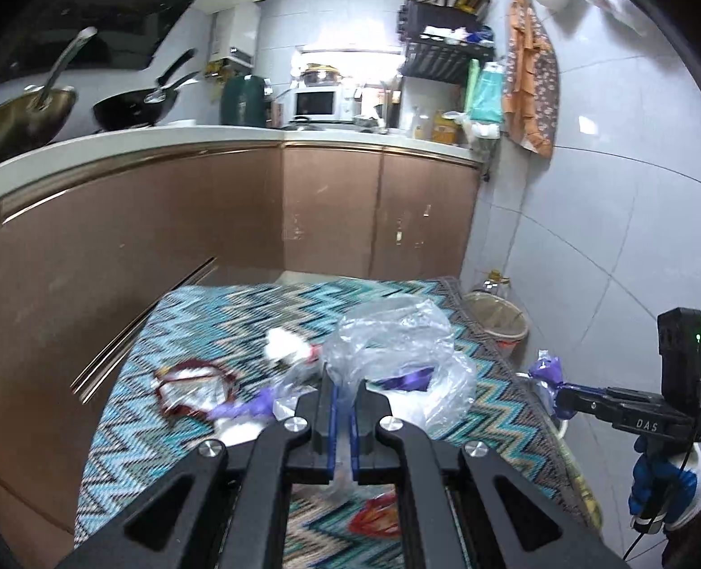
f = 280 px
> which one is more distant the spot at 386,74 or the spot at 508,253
spot at 386,74
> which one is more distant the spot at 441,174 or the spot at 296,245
spot at 296,245
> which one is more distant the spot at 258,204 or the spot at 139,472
spot at 258,204
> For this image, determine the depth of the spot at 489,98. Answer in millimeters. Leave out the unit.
760
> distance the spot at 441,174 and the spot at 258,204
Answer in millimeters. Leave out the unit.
787
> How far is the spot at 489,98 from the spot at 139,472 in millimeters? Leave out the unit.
1303
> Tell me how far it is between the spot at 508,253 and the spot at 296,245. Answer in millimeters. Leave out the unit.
1006
